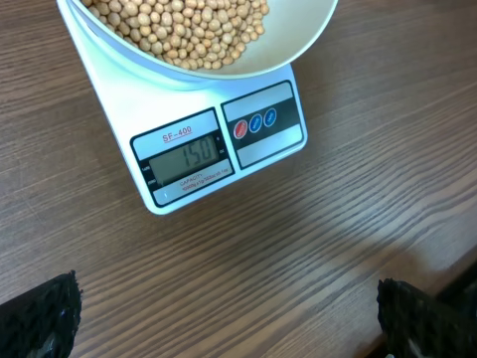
Input: How long do you think the display is (cm)?
Output: 5.0
Input: Width across the display, please. (in cm)
Output: 2.1
Input: What distance is the display from the camera at (cm)?
Output: 23.9
